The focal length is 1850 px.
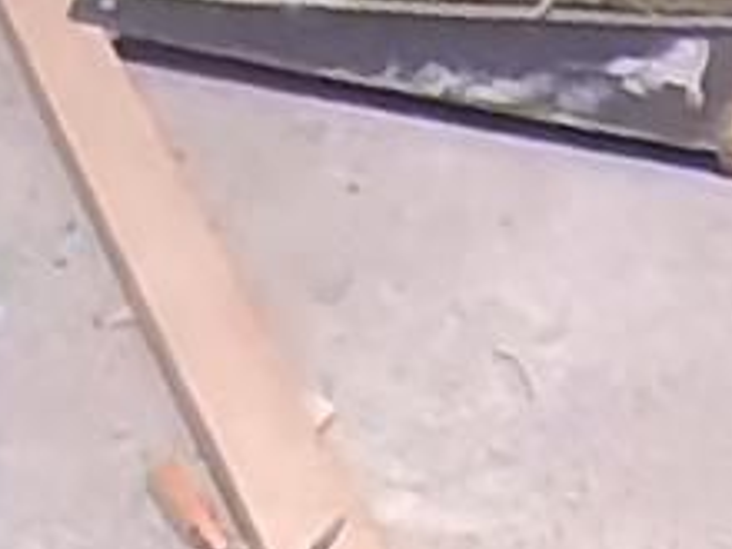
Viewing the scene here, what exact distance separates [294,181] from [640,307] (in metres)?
0.14

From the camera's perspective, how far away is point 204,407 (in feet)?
2.04

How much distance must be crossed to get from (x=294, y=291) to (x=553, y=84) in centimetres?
14.8

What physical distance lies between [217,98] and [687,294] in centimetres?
20.0

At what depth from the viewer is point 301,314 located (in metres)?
0.66

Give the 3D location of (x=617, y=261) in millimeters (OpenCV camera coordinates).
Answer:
(92, -5, 692)

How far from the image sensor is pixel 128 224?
675mm

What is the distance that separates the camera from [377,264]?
69.0 centimetres

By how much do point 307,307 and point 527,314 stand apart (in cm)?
7.8

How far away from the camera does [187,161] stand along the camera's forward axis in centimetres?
70.9

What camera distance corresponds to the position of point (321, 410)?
631 millimetres

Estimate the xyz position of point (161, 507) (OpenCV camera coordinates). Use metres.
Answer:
(-0.067, 0.076, 0.598)

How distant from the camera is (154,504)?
599mm

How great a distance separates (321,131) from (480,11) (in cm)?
10.0

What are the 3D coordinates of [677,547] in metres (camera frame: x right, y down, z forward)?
(0.099, 0.088, 0.602)

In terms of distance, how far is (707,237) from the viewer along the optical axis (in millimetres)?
707

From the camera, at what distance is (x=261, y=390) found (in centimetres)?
61.6
